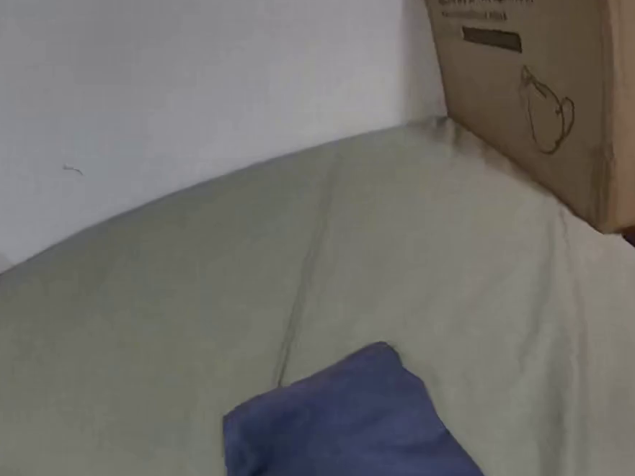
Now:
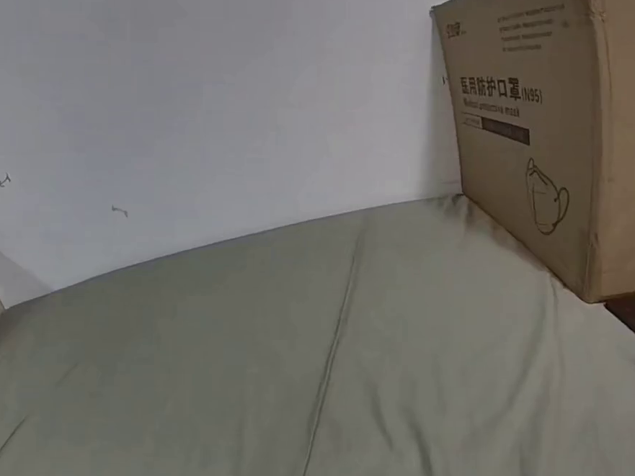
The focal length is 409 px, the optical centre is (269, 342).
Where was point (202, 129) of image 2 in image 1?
[151, 70]
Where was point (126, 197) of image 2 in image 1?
[78, 154]
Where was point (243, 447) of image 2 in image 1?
[197, 432]
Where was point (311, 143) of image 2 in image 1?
[273, 72]
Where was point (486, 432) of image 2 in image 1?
[493, 401]
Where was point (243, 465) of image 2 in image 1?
[196, 455]
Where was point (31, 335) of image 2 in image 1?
out of view
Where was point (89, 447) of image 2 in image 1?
[38, 439]
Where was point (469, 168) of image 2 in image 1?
[453, 86]
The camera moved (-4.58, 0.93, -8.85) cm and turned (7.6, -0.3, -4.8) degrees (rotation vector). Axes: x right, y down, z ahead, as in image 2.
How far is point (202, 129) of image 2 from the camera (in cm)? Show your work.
Match in image 1: (151, 70)
Lens distortion: too large to triangulate
Estimated depth ≈ 93.7 cm
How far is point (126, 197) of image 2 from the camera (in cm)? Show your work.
Match in image 1: (78, 154)
Lens distortion: too large to triangulate
Estimated depth ≈ 104.6 cm
